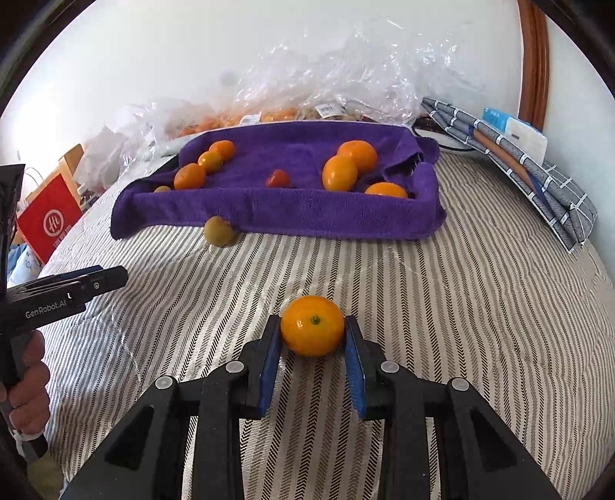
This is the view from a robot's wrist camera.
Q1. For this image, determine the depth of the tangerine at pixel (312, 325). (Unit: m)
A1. 0.102 metres

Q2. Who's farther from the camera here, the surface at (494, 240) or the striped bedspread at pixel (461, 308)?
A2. The surface at (494, 240)

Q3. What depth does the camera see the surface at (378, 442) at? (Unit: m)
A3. 0.087 metres

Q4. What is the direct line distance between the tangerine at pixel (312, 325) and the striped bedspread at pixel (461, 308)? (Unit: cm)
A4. 10.3 centimetres

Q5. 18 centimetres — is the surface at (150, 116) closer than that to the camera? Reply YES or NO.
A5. NO

